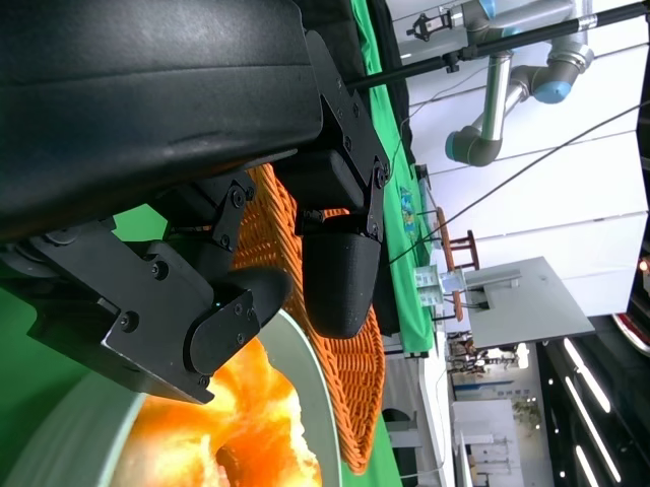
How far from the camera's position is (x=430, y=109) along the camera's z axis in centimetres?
174.1

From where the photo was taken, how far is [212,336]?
104 mm

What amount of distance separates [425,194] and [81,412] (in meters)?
1.48

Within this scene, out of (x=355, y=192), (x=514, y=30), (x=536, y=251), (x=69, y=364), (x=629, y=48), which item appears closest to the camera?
(x=355, y=192)

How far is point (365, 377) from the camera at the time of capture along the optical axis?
458 mm

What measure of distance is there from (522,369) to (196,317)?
533.9cm

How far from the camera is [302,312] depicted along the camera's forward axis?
292 millimetres

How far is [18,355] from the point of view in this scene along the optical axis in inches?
6.64

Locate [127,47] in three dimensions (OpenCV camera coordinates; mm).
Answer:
(-32, -31, 61)

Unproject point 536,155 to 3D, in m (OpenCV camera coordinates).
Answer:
(0.916, -0.398, 1.763)

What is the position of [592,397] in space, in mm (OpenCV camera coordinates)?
(3078, 1803, 4627)

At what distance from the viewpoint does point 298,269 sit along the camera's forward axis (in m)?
0.29

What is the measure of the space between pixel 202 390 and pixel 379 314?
91.4 centimetres

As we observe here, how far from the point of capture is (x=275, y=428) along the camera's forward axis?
15.0 cm

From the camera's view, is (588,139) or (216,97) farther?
(588,139)

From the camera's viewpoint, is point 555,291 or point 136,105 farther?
point 555,291

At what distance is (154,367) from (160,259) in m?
0.03

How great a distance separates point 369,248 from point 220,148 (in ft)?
0.27

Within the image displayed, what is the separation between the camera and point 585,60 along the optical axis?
4.439ft

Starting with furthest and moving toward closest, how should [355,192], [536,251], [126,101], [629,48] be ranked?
[536,251]
[629,48]
[355,192]
[126,101]

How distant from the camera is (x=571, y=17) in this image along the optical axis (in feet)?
4.33
